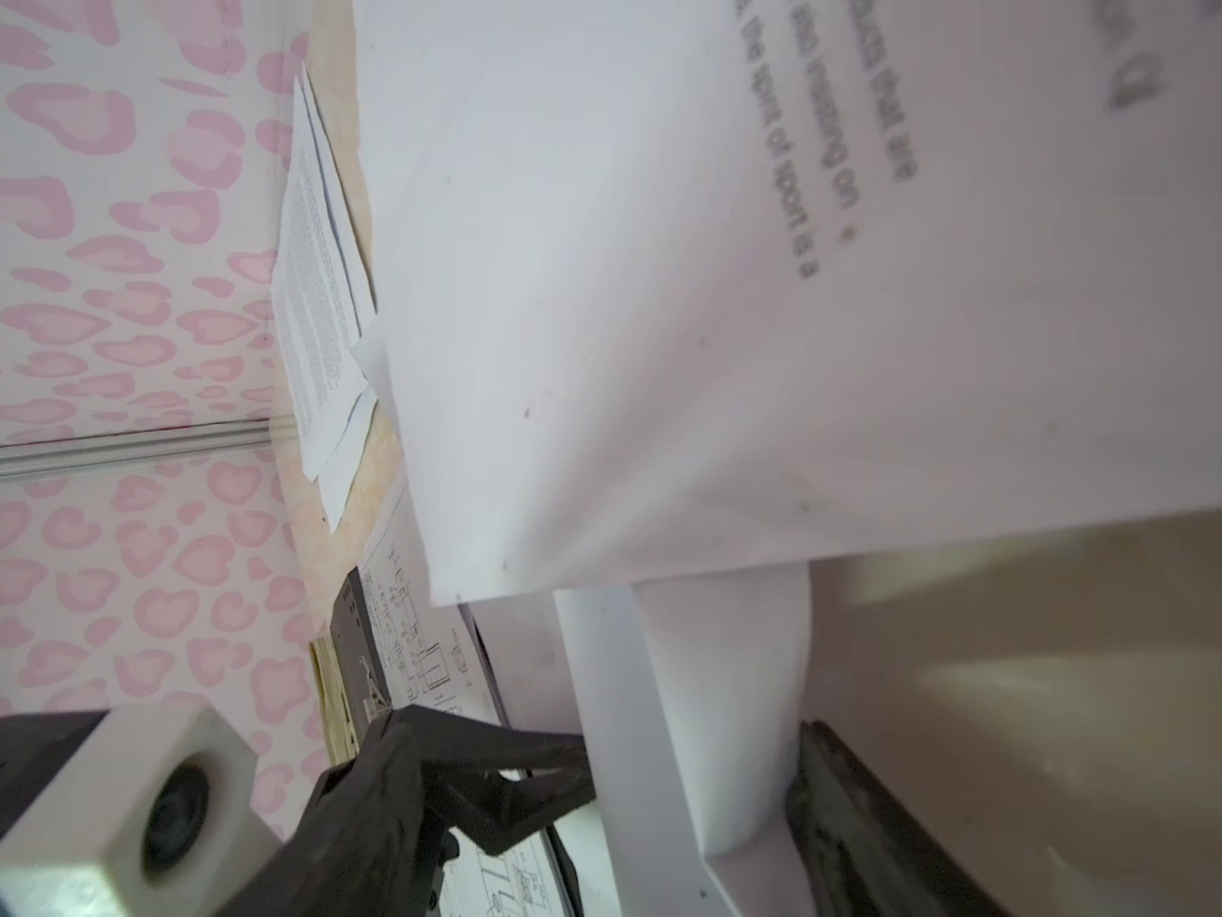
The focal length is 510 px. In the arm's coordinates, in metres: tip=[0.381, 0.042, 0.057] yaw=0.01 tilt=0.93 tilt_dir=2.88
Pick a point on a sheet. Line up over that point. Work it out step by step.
Sheet: at (427, 644)
Where the gripper would land: (744, 658)
Gap right in the picture ≈ -0.218 m
Gap up in the picture ≈ -0.107 m, ignoring height (the point only appears above the landing spot because of the viewpoint)
Picture right, in the arm's axes = (cos(yaw), sin(yaw)) = (cos(0.01), sin(0.01)) = (1.000, 0.010)
Picture up, in the arm's axes = (-sin(yaw), cos(yaw)) = (-0.010, 1.000)
Move = gap right × picture right + gap up × picture up = -0.218 × (1.000, 0.010) + (-0.107) × (-0.010, 1.000) = (-0.217, -0.109) m
Goal = tip + move = (0.381, 0.042) + (-0.217, -0.109) = (0.164, -0.067) m
Distance to move = √((-0.217)² + (-0.109)²) = 0.243 m
Lined up before moving (within 0.02 m)? 0.243 ≥ 0.02, so no
